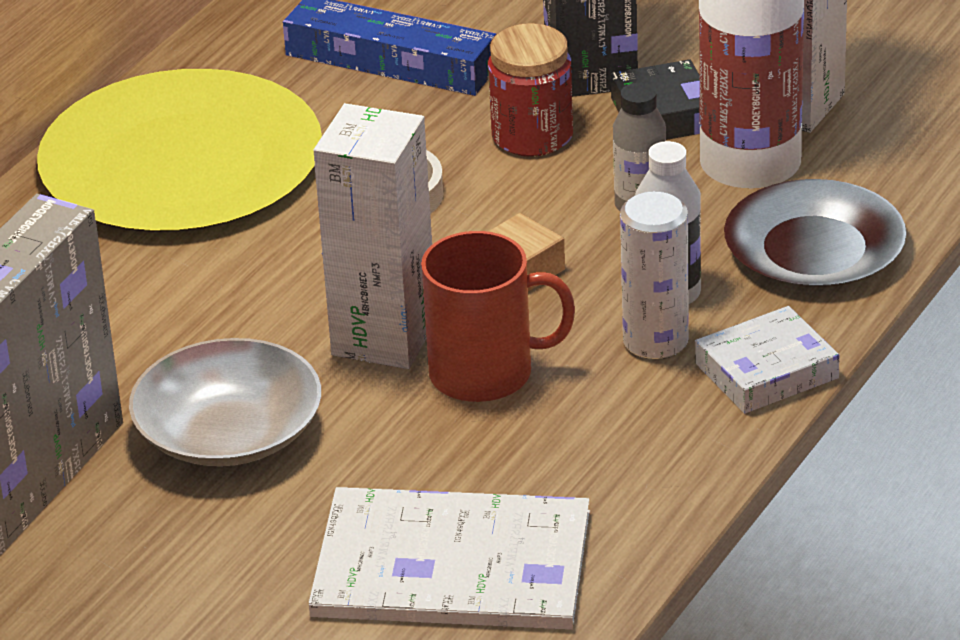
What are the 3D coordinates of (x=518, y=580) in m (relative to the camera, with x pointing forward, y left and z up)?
(2.523, -0.029, -0.193)

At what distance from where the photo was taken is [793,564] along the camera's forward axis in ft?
11.592

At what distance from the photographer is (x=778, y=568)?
3.529 m

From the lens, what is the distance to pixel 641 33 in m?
3.137

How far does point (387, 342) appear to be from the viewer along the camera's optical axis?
274.1cm

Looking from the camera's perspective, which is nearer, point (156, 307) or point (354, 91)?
point (156, 307)

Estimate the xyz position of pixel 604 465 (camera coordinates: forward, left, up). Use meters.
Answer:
(2.645, -0.097, -0.113)

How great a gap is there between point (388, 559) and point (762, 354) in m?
0.366

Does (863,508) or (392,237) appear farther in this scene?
(863,508)

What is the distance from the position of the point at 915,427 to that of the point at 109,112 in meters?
1.080

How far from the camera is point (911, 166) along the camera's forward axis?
294.8 cm

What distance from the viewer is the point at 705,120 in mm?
2921

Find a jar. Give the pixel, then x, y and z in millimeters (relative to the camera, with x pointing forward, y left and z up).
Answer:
[530,90], at (2936, -44, 198)

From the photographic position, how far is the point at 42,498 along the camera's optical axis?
2.624 metres

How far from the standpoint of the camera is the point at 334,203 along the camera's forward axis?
2.672m

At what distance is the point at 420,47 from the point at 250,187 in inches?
8.83

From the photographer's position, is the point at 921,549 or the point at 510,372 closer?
the point at 510,372

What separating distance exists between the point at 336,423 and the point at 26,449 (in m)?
0.259
